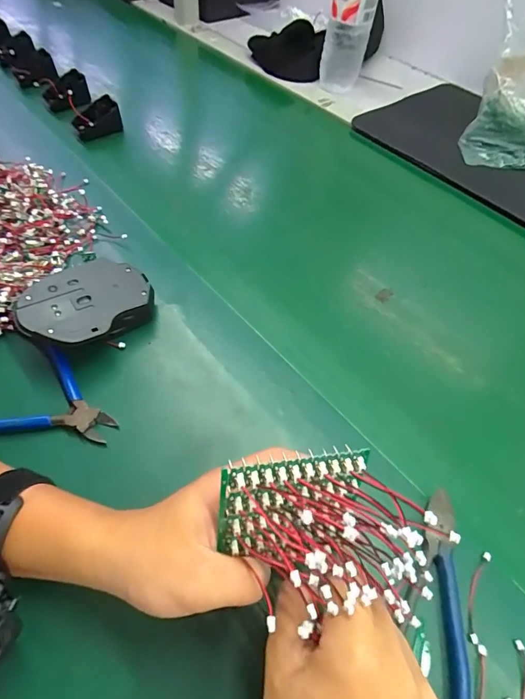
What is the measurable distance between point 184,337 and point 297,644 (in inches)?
10.12

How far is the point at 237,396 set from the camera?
0.37 meters

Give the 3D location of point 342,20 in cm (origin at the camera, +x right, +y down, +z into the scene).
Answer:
(13.2, -54.6, 66.0)

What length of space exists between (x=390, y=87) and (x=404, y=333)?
1.611ft

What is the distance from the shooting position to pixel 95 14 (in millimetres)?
857

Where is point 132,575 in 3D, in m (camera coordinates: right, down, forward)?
(-0.069, 0.119, 0.228)

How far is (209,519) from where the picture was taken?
237 millimetres

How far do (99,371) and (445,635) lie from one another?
0.32 m

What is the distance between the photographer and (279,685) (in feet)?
0.70

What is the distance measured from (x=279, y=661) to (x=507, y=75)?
75.7 cm

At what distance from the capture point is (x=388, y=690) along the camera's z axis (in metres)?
0.19

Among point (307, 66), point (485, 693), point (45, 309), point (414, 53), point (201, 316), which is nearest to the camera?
point (485, 693)

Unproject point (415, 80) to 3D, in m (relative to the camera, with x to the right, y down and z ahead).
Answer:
(0.307, -0.542, 0.814)

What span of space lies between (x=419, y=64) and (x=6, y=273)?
95.6 centimetres

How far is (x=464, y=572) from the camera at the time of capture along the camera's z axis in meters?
0.30

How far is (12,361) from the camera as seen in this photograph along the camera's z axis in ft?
1.21

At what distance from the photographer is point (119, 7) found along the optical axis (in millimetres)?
893

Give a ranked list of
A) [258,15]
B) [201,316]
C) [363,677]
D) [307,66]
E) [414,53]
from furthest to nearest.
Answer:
[258,15], [414,53], [307,66], [201,316], [363,677]

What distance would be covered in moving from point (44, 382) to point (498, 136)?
713 millimetres

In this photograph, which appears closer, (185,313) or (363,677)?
(363,677)

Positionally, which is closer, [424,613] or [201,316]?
[424,613]

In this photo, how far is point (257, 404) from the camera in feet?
1.21

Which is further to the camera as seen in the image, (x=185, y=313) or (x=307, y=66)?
(x=307, y=66)
